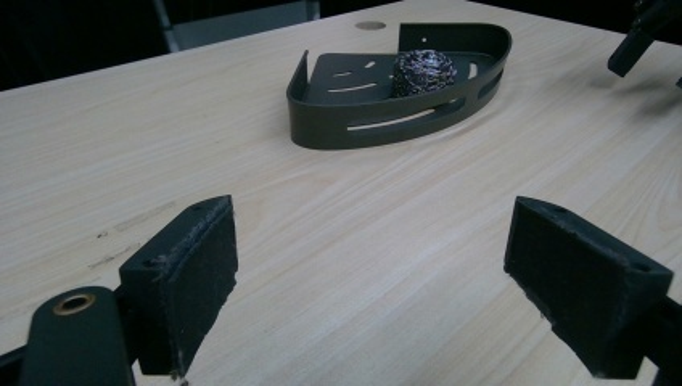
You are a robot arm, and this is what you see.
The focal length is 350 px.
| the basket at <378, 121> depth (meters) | 0.30 |
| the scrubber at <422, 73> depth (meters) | 0.32 |
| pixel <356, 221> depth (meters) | 0.23 |
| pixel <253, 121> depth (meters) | 0.33 |
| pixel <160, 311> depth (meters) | 0.07 |
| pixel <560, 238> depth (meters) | 0.08 |
